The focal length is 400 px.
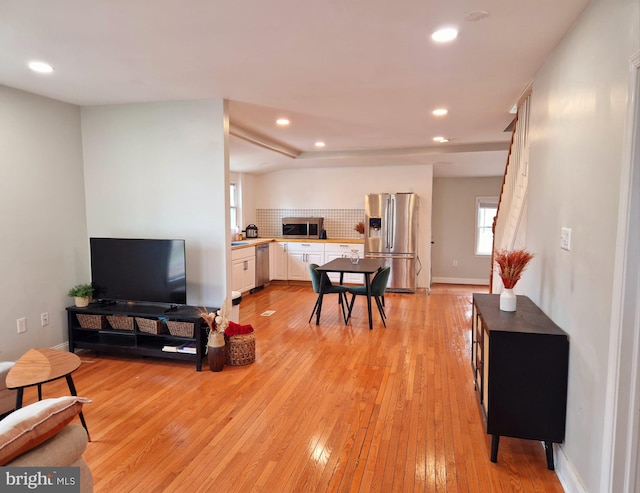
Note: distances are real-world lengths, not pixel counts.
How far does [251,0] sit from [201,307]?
2.76m

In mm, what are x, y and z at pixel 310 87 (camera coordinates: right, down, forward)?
(-81, -1357, 3455)

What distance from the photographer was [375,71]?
3045 mm

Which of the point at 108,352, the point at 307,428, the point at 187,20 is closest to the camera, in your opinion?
the point at 187,20

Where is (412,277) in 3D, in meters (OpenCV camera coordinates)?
(1.64, 0.55, 7.16)

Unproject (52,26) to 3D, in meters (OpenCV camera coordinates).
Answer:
(-1.54, -1.26, 2.33)

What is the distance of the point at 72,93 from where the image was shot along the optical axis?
3668 millimetres

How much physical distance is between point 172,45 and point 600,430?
3.09 metres

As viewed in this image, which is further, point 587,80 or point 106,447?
point 106,447

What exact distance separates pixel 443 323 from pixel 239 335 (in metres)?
2.80

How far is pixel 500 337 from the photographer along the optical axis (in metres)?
2.20

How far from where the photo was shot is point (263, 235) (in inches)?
333

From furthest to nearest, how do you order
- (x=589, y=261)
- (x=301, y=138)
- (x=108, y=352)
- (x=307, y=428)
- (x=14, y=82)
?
(x=301, y=138) > (x=108, y=352) > (x=14, y=82) > (x=307, y=428) > (x=589, y=261)

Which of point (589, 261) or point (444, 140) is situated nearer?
point (589, 261)

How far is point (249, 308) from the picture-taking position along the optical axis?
6.11m

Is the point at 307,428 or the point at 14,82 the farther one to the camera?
the point at 14,82

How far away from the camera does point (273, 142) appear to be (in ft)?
19.9

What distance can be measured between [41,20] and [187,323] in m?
2.46

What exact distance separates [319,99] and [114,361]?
317cm

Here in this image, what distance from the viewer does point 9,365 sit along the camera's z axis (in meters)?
2.62

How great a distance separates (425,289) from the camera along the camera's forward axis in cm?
747

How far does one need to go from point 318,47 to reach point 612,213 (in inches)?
75.5

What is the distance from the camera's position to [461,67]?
2967 millimetres
